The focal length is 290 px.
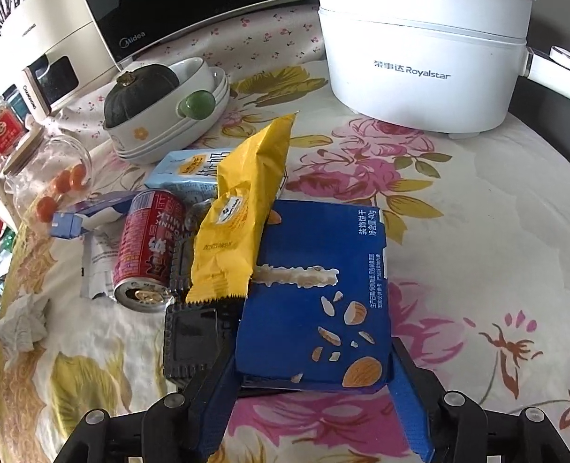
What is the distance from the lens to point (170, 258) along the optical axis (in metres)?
0.189

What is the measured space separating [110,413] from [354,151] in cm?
30.4

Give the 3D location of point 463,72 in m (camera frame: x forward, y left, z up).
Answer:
(0.181, -0.142, 0.140)

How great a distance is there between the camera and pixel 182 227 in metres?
0.217

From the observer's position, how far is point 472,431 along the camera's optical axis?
0.161 feet

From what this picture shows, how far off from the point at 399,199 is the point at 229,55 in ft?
1.173

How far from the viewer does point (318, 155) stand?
0.262 meters

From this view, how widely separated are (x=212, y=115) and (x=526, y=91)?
1.615 ft

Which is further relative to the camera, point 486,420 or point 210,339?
point 210,339

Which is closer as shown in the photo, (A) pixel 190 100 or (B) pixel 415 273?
(B) pixel 415 273

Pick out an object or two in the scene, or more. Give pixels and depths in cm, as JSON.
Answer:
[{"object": "yellow wrapper", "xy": [243, 213], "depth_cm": 15.0}, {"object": "red can", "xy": [149, 250], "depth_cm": 18.1}, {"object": "tabletop", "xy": [524, 269], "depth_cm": 15.0}, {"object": "black tray", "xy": [191, 339], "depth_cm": 14.2}, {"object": "blue snack box", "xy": [313, 297], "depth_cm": 11.4}]

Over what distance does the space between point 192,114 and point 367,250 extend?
0.719ft

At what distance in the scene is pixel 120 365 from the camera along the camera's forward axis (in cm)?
18.1

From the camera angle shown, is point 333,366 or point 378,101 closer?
point 333,366

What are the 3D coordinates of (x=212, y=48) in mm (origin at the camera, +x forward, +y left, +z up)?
(364, 114, 279)

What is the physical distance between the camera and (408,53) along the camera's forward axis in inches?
7.41

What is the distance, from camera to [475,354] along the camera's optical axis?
0.128 m

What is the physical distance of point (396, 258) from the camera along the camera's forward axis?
0.180 meters
